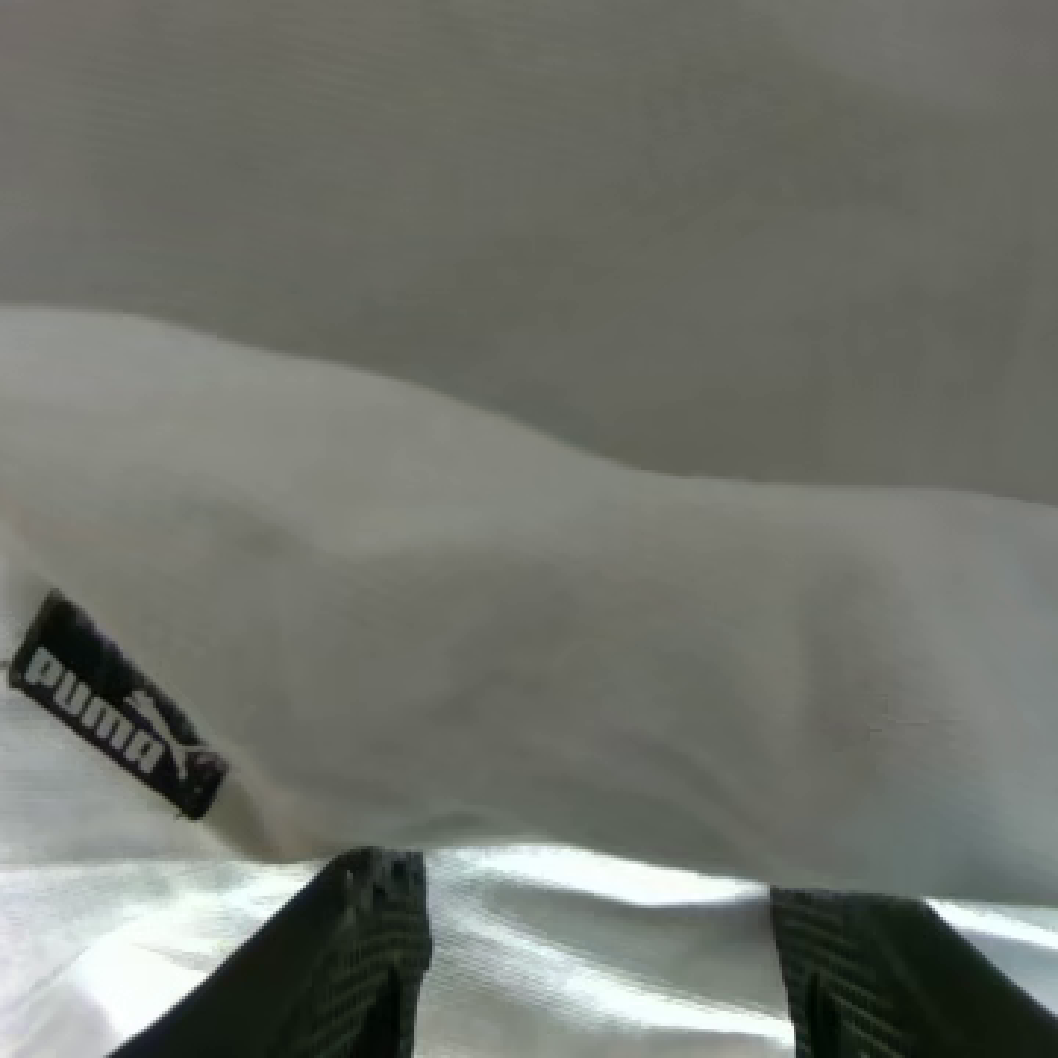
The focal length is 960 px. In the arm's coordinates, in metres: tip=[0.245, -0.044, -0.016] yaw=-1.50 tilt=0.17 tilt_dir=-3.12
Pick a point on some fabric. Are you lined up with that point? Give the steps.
Fabric: at (877, 515)
Where the gripper would land: (591, 839)
Offset right in the picture ≈ 0.026 m
Offset up in the picture ≈ 0.033 m
Picture right, in the arm's axes = (cos(yaw), sin(yaw)) = (cos(-1.50), sin(-1.50)) = (0.071, -0.997)
Picture up, in the arm's axes = (-sin(yaw), cos(yaw)) = (0.997, 0.071)
Move = offset right * picture right + offset up * picture up = 0.026 * (0.071, -0.997) + 0.033 * (0.997, 0.071) = (0.035, -0.024) m
New position = tip + move = (0.245, -0.044) + (0.035, -0.024) = (0.280, -0.068) m
Length of the move = sqrt(0.035^2 + (-0.024)^2) = 0.042 m
Lined up (within 0.02 m)? 0.042 >= 0.02, so no
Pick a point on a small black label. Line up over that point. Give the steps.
Small black label: at (74, 674)
Where the gripper would land: (591, 839)
Offset right in the picture ≈ -0.053 m
Offset up in the picture ≈ 0.013 m
Picture right, in the arm's axes = (cos(yaw), sin(yaw)) = (cos(-1.50), sin(-1.50)) = (0.071, -0.997)
Picture up, in the arm's axes = (-sin(yaw), cos(yaw)) = (0.997, 0.071)
Move = offset right * picture right + offset up * picture up = -0.053 * (0.071, -0.997) + 0.013 * (0.997, 0.071) = (0.009, 0.054) m
New position = tip + move = (0.245, -0.044) + (0.009, 0.054) = (0.254, 0.010) m
Length of the move = sqrt(0.009^2 + 0.054^2) = 0.055 m
Already lined up (within 0.02 m)? 0.055 >= 0.02, so no
